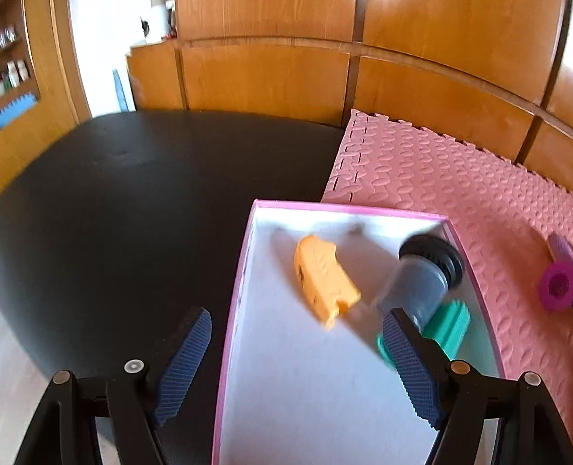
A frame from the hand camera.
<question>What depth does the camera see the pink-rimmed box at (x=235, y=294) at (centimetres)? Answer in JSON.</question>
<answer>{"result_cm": 17.4}</answer>
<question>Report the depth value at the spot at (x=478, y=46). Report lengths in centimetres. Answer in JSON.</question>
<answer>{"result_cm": 30.0}</answer>
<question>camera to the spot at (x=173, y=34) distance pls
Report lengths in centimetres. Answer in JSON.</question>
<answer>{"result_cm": 51.7}</answer>
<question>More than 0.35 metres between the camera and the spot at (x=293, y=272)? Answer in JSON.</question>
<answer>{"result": false}</answer>
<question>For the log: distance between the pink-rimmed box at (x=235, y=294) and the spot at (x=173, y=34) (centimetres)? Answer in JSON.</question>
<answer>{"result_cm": 68.9}</answer>
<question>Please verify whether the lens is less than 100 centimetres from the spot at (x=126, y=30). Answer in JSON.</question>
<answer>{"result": true}</answer>
